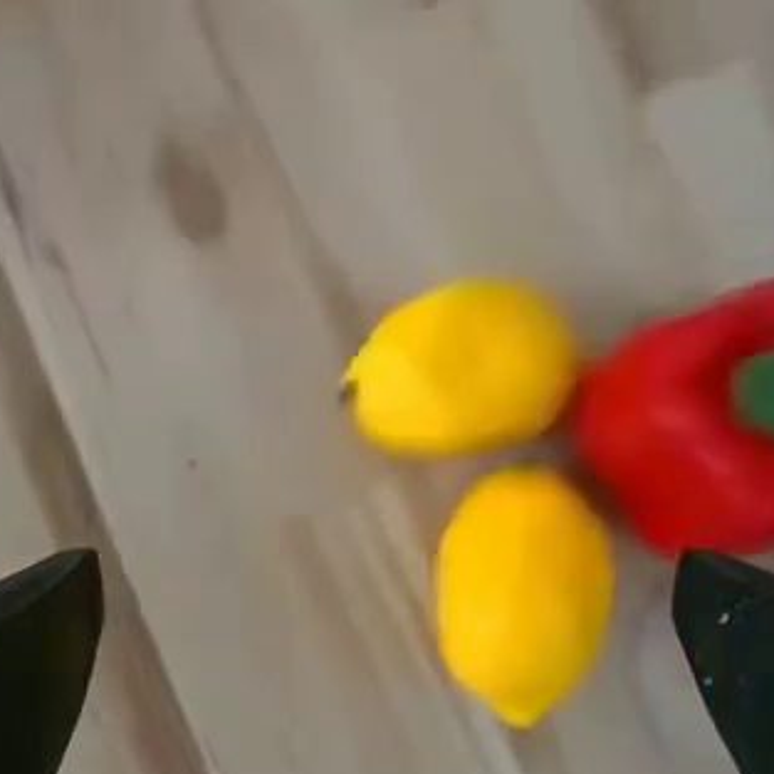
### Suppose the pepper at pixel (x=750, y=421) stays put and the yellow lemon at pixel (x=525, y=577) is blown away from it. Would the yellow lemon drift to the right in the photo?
no

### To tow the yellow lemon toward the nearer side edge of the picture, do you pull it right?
yes

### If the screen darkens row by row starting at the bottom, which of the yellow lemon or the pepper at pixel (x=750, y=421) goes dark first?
the yellow lemon

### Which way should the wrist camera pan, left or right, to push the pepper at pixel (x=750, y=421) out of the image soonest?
left

